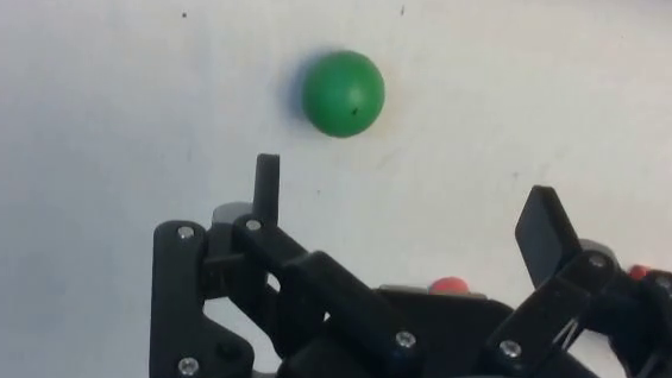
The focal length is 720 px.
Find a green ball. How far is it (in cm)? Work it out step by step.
Position in the image: (343, 88)
Edge pixels: (313, 124), (373, 64)
Span in pixels = sqrt((373 - 313)^2 + (124 - 64)^2) = 85 px
True span: about 4.3 cm
Distance = focal length * true span / span in pixels = 720 * 4.3 / 85 = 36.4 cm
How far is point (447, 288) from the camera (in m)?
0.483
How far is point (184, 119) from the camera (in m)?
0.413
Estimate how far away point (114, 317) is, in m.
0.485
